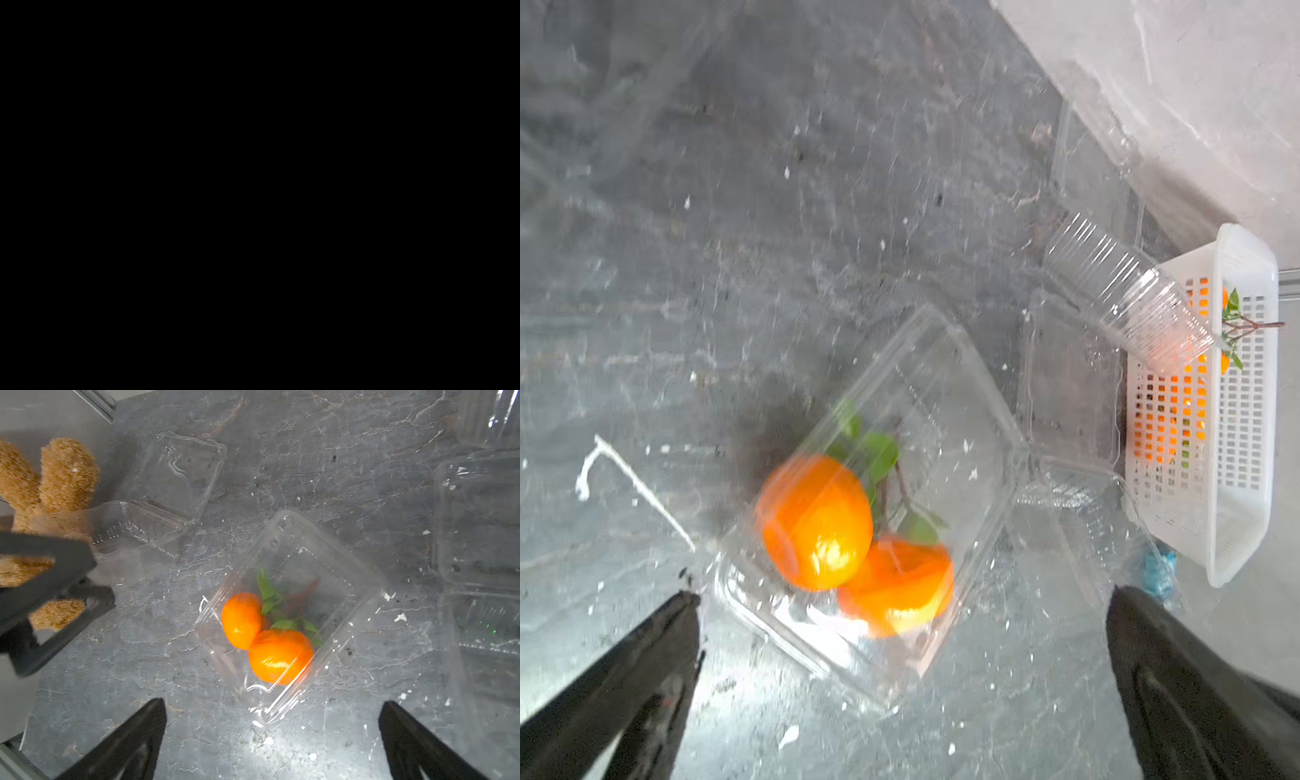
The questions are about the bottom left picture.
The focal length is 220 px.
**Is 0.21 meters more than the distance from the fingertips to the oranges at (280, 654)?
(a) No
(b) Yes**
b

